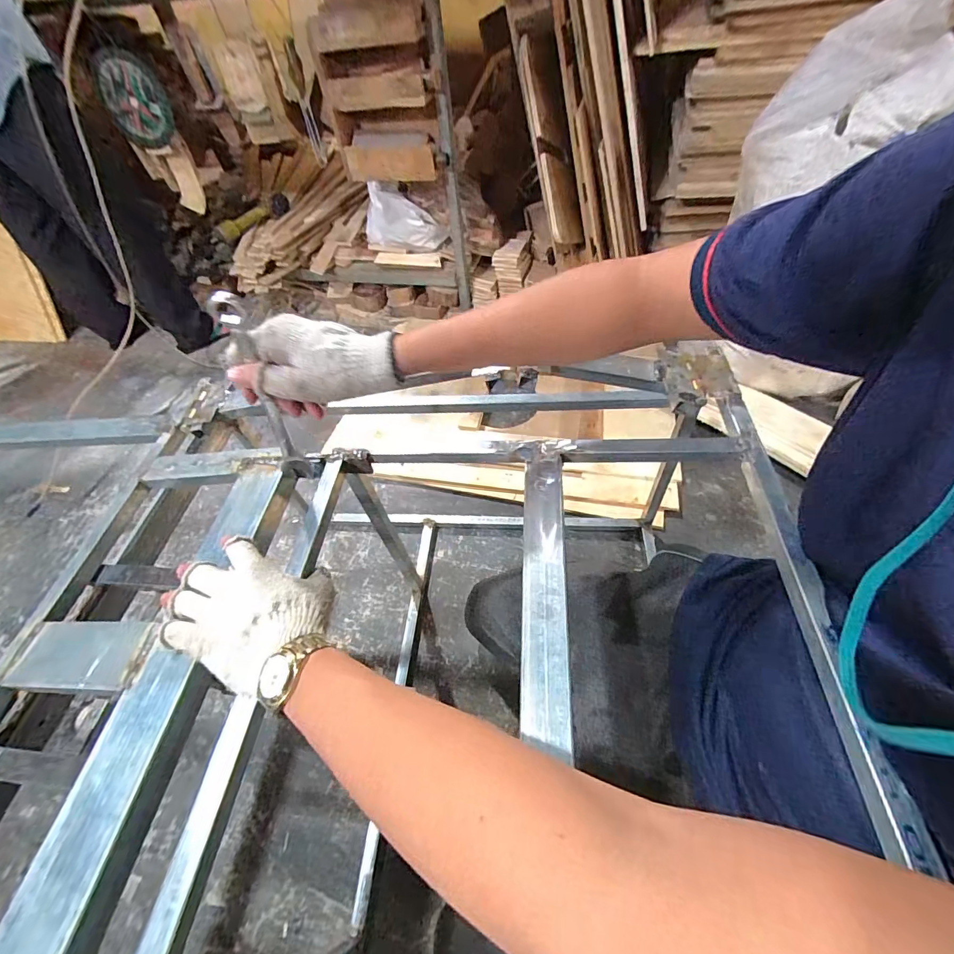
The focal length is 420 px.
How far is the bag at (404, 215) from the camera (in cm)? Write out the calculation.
Edges: (365, 232), (447, 232)
Real size ≈ 25.9 cm
Size in the image = 447 - 365 = 82 px
Depth = focal length * real size / size in the image = 420 * 25.9 / 82 = 132.7 cm
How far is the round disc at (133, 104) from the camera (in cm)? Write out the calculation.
Edges: (104, 46), (164, 147)
Real size ≈ 31.7 cm
Size in the image = sqrt((164 - 104)^2 + (147 - 46)^2) = 117 px
Depth = focal length * real size / size in the image = 420 * 31.7 / 117 = 113.8 cm
